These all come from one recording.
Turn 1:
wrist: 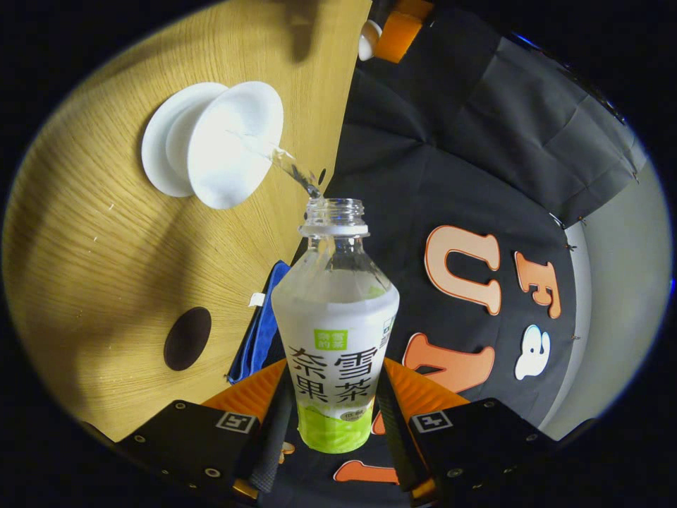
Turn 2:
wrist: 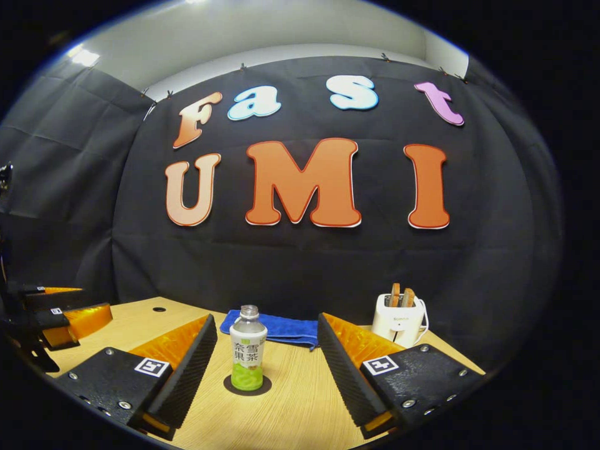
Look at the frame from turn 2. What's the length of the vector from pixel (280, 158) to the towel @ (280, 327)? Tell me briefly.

It's about 56.8cm.

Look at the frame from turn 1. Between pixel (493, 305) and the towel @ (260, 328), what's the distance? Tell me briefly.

I'd say 64.1cm.

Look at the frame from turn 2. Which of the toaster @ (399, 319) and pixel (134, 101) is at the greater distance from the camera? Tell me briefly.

Pixel (134, 101).

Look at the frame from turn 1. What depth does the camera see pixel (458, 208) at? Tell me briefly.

It's about 67.1cm away.

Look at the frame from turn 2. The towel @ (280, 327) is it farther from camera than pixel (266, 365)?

yes

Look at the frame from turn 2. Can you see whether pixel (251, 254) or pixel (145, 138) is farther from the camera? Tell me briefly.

It's pixel (145, 138).

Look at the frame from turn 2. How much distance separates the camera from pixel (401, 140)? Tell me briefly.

Close to 54.0cm.

